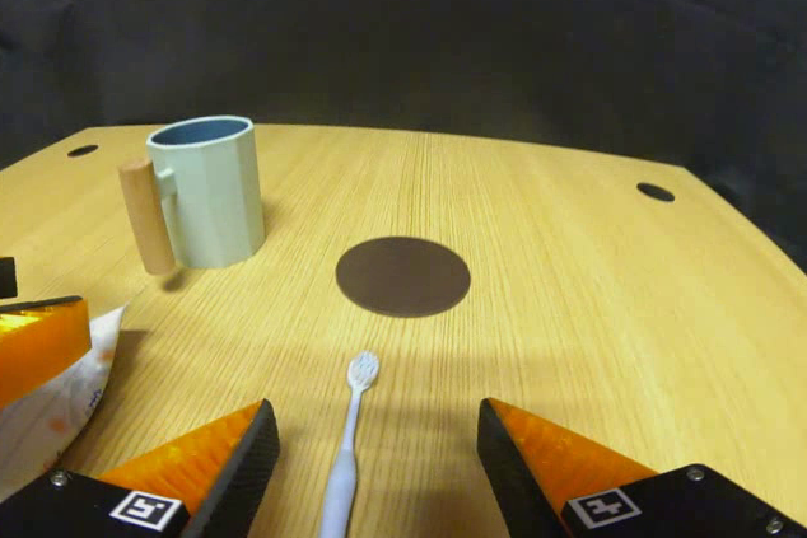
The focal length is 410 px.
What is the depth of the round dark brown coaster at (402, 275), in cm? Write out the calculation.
Physical size: about 8.6 cm
Edge pixels: (336, 277), (470, 277)
Size in the image = 470 - 336 = 134 px
Depth = focal length * physical size / size in the image = 410 * 8.6 / 134 = 26.3 cm
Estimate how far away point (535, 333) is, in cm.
21.2
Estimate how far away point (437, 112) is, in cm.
53.7
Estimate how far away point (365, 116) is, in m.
0.56
